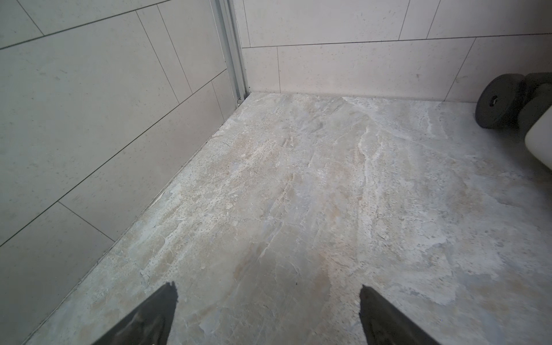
How far into the scene is the spot at pixel [487, 198], counting from the camera, in centimeters? Reply in plain English.
Answer: The z-distance from the camera to the spot at pixel [487, 198] is 19.5 cm.
From this vantage point, how far off is the spot at pixel [414, 136], in centimeters? Reply in plain English.
Answer: The camera is separated from the spot at pixel [414, 136] by 26.9 cm.
Need depth of the spot at pixel [238, 318] from the camera. (Unit: centimeters) Reply in plain English.
Answer: From the viewpoint of this photo, the spot at pixel [238, 318] is 15.8 cm away.
Depth estimate for the spot at pixel [492, 23], please. (Unit: centimeters) Reply in plain English.
Answer: Along the camera's viewing axis, the spot at pixel [492, 23] is 28.0 cm out.
What distance is the spot at pixel [49, 119] from the camera at, in centimeters? Reply in plain English.
Answer: The distance between the lens and the spot at pixel [49, 119] is 19.6 cm.
Which of the two, the spot at pixel [344, 318] or the spot at pixel [331, 78], is further from the camera? Reply in plain English.
Answer: Of the spot at pixel [344, 318] and the spot at pixel [331, 78], the one sitting further away is the spot at pixel [331, 78].
